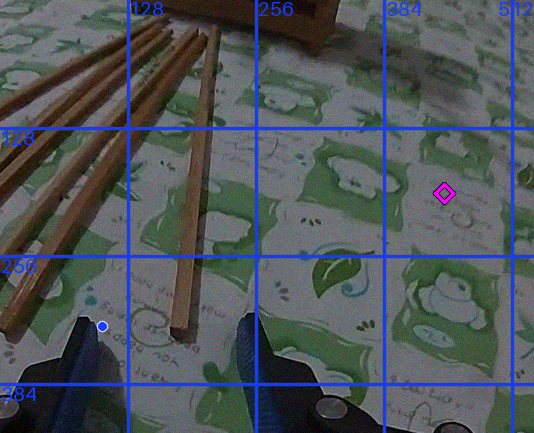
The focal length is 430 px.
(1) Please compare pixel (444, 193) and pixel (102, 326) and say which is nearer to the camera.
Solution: pixel (102, 326)
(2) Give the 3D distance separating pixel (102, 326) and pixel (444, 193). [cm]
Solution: around 15 centimetres
